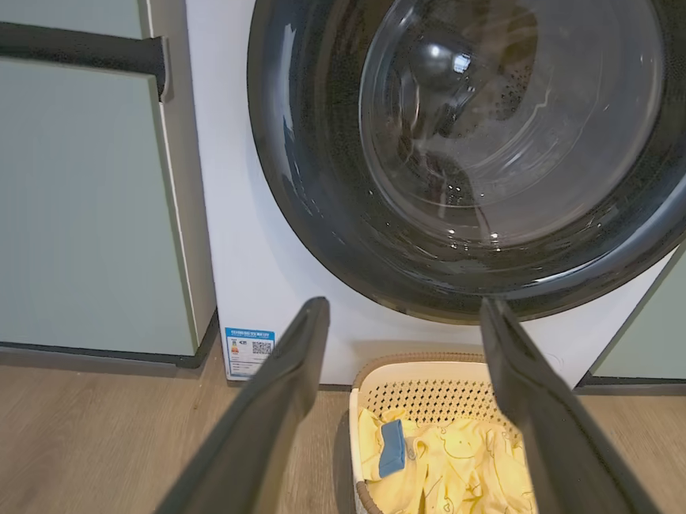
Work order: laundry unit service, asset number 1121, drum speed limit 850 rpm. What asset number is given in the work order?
Asset number 1121
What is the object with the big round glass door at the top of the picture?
A front-loading washing machine
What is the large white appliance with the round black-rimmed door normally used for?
It is used for washing clothes.
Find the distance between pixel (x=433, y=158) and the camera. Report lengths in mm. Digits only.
431
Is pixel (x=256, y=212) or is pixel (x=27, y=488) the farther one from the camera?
pixel (x=27, y=488)
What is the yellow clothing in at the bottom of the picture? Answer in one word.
Basket
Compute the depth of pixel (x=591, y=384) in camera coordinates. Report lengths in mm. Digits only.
684
